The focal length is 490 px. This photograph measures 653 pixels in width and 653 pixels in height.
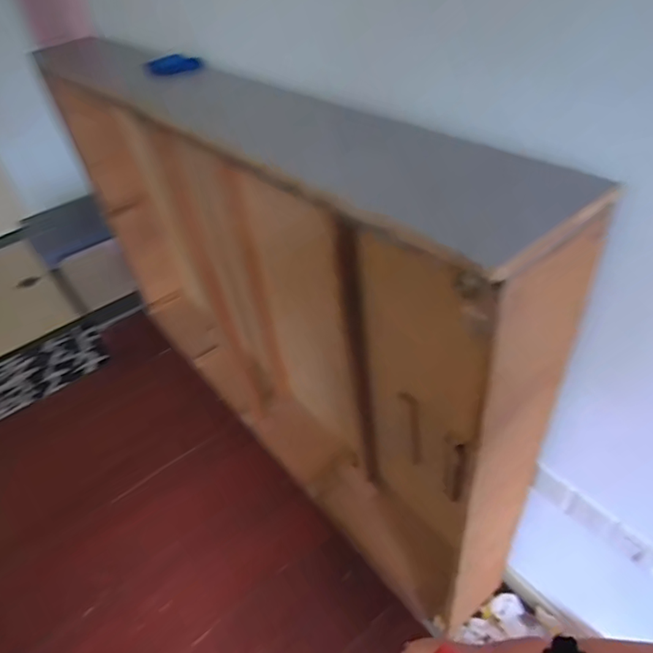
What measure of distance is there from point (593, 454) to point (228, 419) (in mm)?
1426

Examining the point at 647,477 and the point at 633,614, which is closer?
the point at 647,477

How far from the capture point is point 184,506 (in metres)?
1.843

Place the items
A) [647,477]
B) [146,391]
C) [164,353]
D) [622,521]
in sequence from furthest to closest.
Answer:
[164,353] > [146,391] > [622,521] > [647,477]

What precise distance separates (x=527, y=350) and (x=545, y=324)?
2.51 inches

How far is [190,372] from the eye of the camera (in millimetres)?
2105

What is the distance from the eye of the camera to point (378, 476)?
161.2 centimetres

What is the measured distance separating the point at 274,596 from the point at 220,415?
2.301 ft

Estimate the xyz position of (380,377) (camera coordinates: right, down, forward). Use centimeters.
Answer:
(14.2, 13.3, 127.6)

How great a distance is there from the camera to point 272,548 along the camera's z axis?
1.821 meters

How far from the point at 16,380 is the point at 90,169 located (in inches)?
42.06

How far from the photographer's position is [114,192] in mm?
2135

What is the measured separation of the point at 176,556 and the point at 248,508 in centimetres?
29.8

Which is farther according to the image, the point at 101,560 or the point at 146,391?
the point at 146,391

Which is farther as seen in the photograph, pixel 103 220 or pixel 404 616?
pixel 103 220

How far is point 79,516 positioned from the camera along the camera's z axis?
171.2 centimetres

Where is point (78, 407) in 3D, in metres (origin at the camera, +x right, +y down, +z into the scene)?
(-1.026, 0.333, 2.006)

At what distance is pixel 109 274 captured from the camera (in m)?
2.427

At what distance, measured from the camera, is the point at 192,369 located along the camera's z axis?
83.28 inches

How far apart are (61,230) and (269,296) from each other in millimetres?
1200

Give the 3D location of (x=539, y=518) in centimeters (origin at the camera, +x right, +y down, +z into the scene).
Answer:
(49.0, 44.1, 111.4)

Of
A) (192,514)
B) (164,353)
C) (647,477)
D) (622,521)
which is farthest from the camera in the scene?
(164,353)

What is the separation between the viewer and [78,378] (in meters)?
2.269
